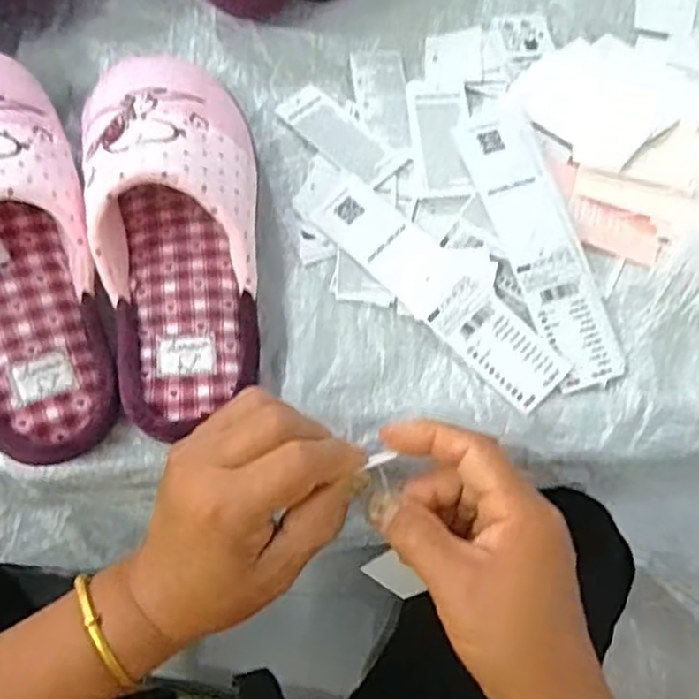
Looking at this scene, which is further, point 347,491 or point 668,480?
point 668,480

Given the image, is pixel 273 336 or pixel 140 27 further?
pixel 140 27

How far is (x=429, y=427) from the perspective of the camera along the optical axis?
318 mm

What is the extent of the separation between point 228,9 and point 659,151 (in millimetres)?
314

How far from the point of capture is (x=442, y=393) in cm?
42.1

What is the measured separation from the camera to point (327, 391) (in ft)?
1.347

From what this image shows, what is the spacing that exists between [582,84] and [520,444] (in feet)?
0.868

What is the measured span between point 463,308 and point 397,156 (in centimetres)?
12.1

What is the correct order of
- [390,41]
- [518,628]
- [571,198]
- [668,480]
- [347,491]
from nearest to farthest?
[518,628], [347,491], [571,198], [390,41], [668,480]

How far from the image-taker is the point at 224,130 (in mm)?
413

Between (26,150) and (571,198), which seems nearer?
(26,150)

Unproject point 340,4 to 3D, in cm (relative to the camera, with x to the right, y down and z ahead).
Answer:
(-0.9, -25.8, 52.4)

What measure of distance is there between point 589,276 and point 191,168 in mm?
258

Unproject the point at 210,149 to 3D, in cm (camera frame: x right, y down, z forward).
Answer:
(-8.2, -11.5, 39.2)

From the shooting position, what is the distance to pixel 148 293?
0.394 metres

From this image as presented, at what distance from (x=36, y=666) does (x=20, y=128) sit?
294 mm

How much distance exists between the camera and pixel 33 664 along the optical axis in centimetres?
28.7

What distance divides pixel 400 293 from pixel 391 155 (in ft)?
0.342

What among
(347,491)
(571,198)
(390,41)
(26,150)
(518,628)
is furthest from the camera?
(390,41)

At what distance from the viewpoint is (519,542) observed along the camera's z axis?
288mm

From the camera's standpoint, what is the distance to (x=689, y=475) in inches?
26.34

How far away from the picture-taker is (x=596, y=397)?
0.427 metres

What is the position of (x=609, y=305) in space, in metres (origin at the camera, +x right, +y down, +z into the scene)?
(0.165, -0.026, 0.448)
